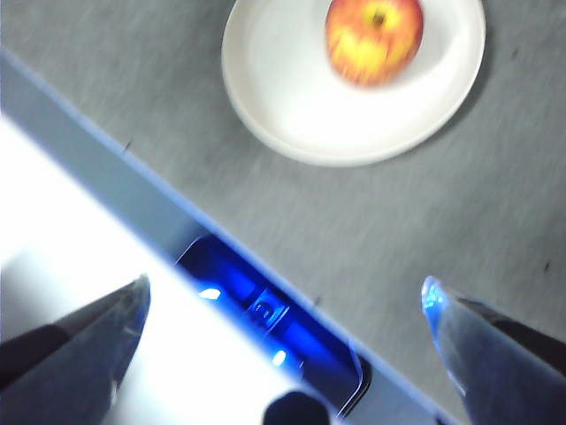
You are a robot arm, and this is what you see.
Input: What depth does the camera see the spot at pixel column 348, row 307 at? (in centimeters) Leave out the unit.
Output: 30.0
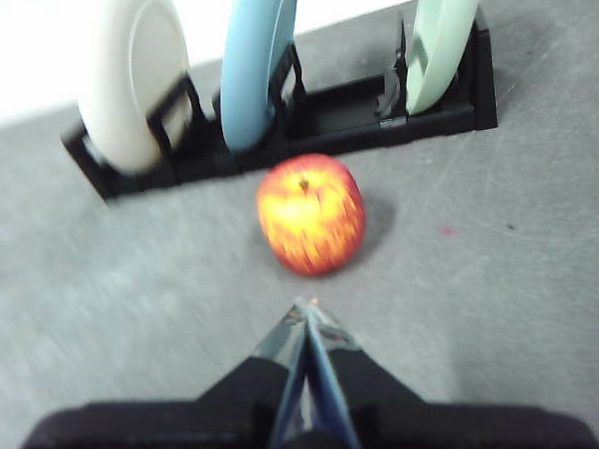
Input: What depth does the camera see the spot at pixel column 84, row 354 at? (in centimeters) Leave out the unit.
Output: 32.0
